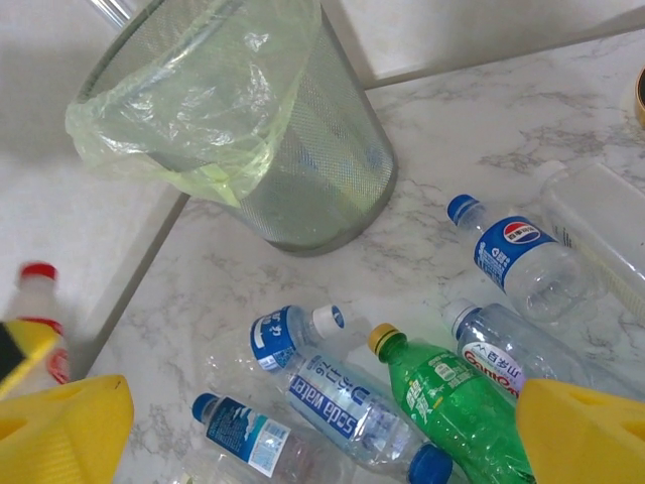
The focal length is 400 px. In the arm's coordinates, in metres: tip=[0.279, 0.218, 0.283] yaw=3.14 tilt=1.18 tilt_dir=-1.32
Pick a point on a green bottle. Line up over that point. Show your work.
Green bottle: pixel (455, 403)
Where the gripper would land: below the image
Offset right in the image ≈ -0.021 m
Offset up in the image ≈ 0.057 m
Image right, in the arm's axes = (cos(yaw), sin(yaw)) = (cos(3.14), sin(3.14)) = (-1.000, 0.002)
Image up, in the arm's axes = (-sin(yaw), cos(yaw)) = (-0.002, -1.000)
Move = offset right × image right + offset up × image up = -0.021 × (-1.000, 0.002) + 0.057 × (-0.002, -1.000) = (0.021, -0.057) m
New position = tip + move = (0.279, 0.218) + (0.021, -0.057) = (0.300, 0.161) m
Length of the move = √(0.021² + (-0.057)²) = 0.061 m
Lined up before moving (within 0.02 m)? 0.061 ≥ 0.02, so no
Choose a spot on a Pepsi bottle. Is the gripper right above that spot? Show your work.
Pepsi bottle: pixel (514, 247)
Where the gripper would land: below the image
Offset right in the image ≈ 0.049 m
Offset up in the image ≈ 0.163 m
Image right, in the arm's axes = (cos(yaw), sin(yaw)) = (cos(3.14), sin(3.14)) = (-1.000, 0.002)
Image up, in the arm's axes = (-sin(yaw), cos(yaw)) = (-0.002, -1.000)
Move = offset right × image right + offset up × image up = 0.049 × (-1.000, 0.002) + 0.163 × (-0.002, -1.000) = (-0.049, -0.163) m
New position = tip + move = (0.279, 0.218) + (-0.049, -0.163) = (0.230, 0.055) m
Length of the move = √((-0.049)² + (-0.163)²) = 0.170 m
Lined up (within 0.02 m)? 0.170 ≥ 0.02, so no
